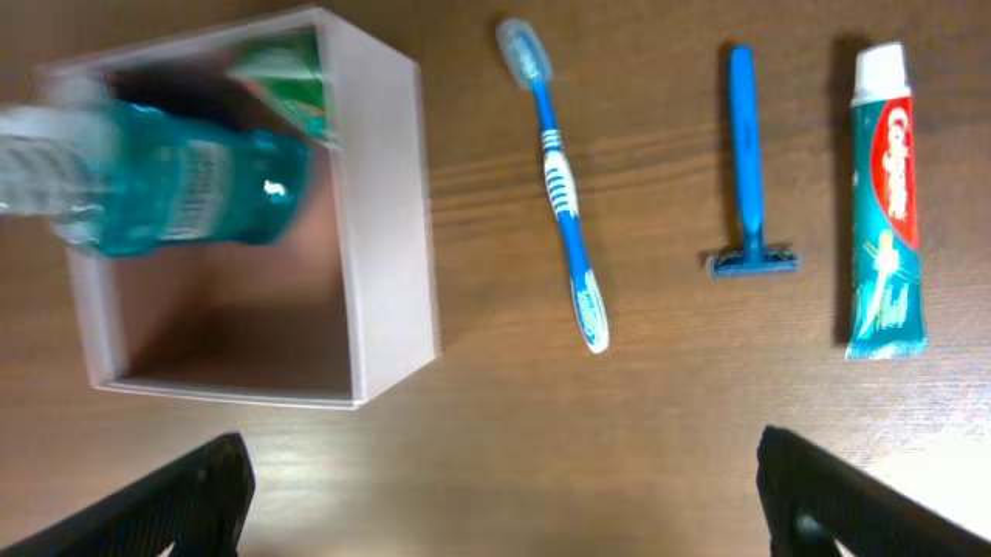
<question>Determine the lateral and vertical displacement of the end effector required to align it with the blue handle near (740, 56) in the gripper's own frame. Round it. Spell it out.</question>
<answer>Right twelve centimetres / up seven centimetres</answer>
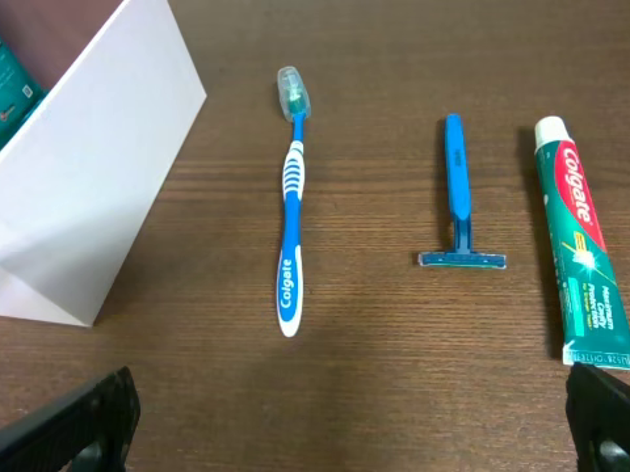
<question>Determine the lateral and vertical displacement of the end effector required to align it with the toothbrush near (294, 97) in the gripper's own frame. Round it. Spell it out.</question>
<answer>Left three centimetres / up four centimetres</answer>
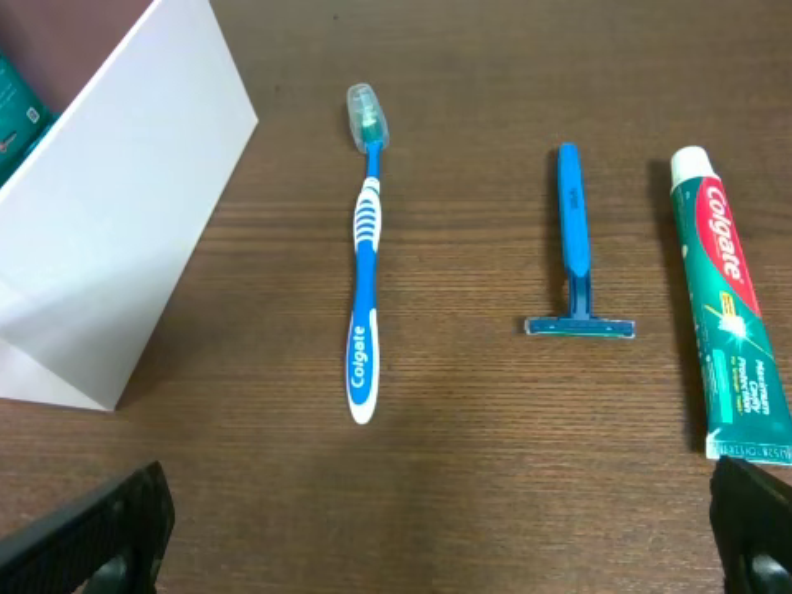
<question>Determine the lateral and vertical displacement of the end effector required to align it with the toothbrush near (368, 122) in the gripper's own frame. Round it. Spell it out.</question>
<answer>Left three centimetres / up four centimetres</answer>
